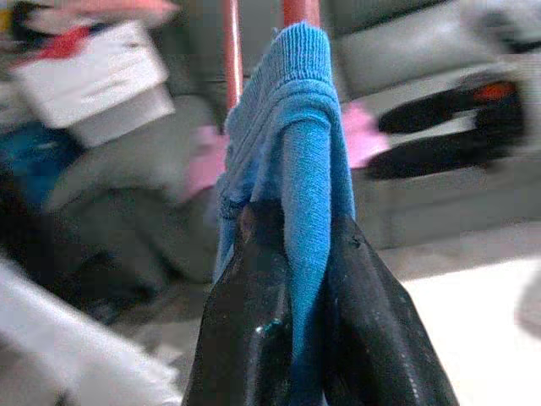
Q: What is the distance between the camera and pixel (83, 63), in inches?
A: 37.5 in.
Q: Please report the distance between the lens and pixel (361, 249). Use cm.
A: 6.7 cm.
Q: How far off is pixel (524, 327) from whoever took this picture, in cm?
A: 87.3 cm.
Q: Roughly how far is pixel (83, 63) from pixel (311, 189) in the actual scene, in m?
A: 1.104 m.
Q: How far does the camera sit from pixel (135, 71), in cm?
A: 100.8 cm.
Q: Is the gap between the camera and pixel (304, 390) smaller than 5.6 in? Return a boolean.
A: True
